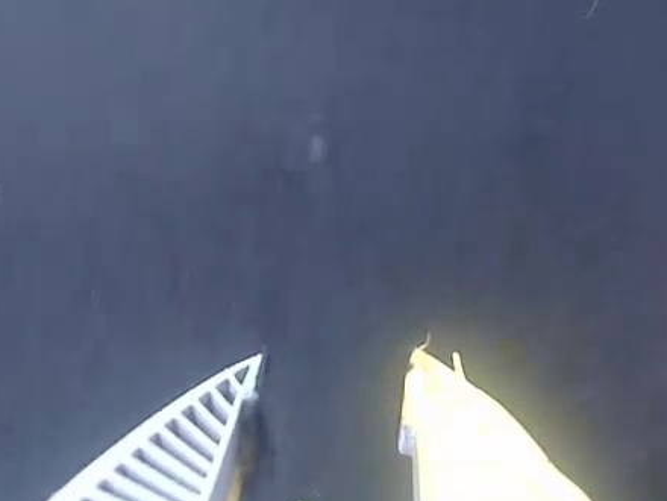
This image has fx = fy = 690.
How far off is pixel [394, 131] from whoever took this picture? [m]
0.338
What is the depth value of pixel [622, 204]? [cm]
30.4
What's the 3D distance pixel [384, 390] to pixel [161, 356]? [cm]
9.3
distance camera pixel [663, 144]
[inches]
12.6
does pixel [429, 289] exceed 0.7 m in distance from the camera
No.
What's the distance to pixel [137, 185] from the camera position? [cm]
33.4
